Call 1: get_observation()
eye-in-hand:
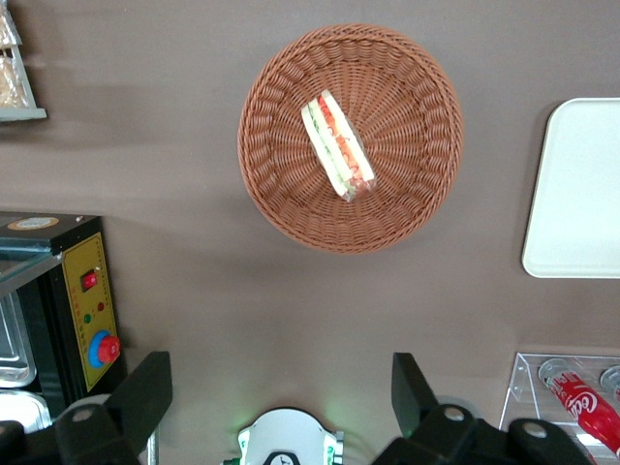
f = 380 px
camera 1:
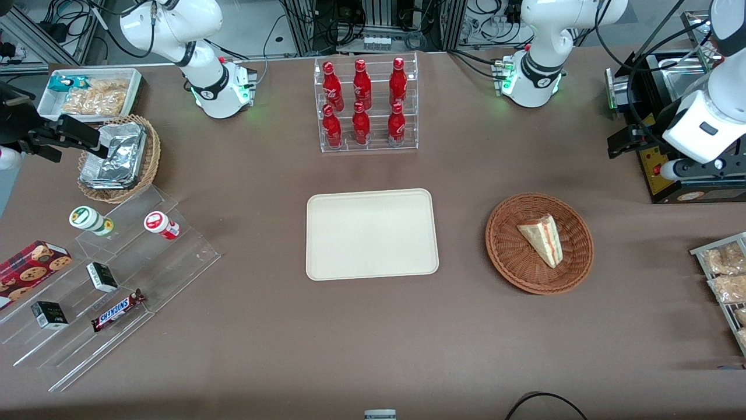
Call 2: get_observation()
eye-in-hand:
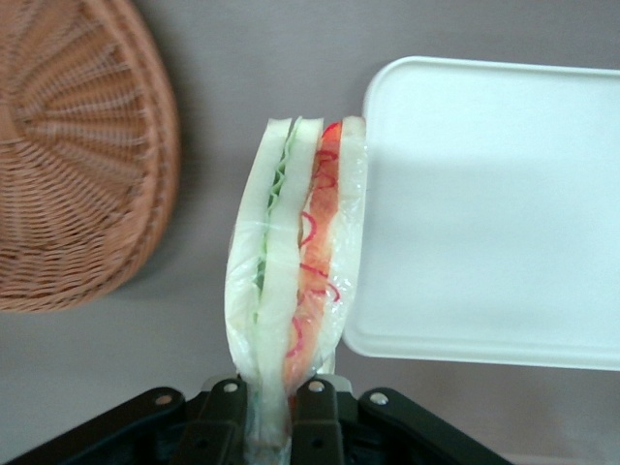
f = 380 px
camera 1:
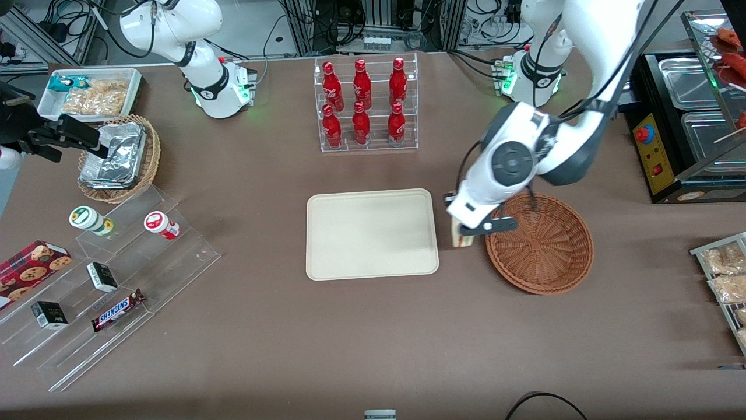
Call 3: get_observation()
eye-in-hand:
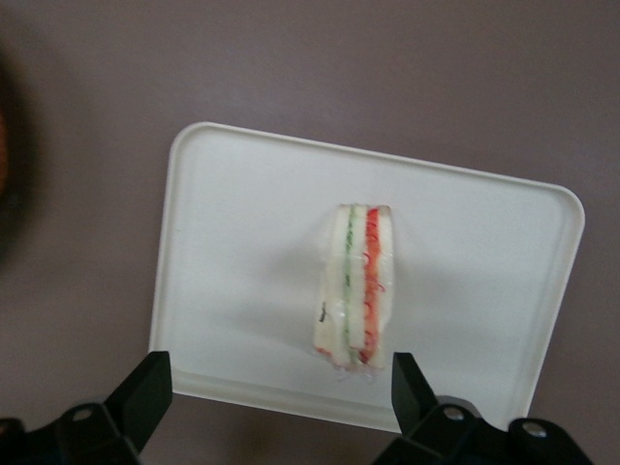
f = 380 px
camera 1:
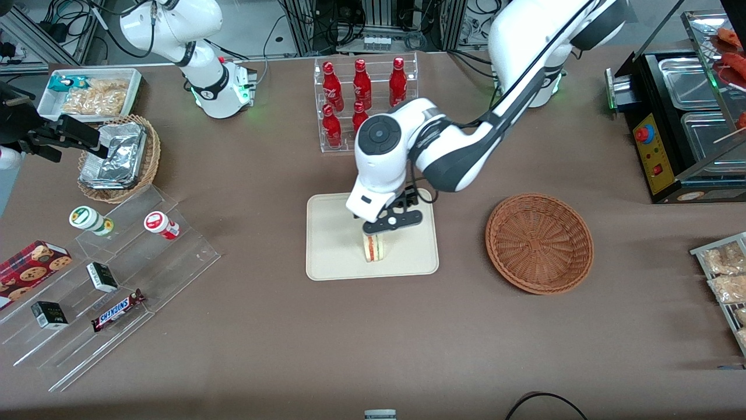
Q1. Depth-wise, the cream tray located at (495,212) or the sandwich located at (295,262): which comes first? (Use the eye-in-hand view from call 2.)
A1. sandwich

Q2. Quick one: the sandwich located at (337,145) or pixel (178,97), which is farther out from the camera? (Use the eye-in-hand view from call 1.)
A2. pixel (178,97)

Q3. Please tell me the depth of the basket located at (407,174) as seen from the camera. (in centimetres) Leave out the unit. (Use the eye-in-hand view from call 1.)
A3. 54.1

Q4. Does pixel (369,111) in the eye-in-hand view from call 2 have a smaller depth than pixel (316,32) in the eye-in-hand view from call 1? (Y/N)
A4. Y

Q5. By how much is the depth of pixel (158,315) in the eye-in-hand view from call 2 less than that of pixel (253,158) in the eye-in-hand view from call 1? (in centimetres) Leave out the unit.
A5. 14.8

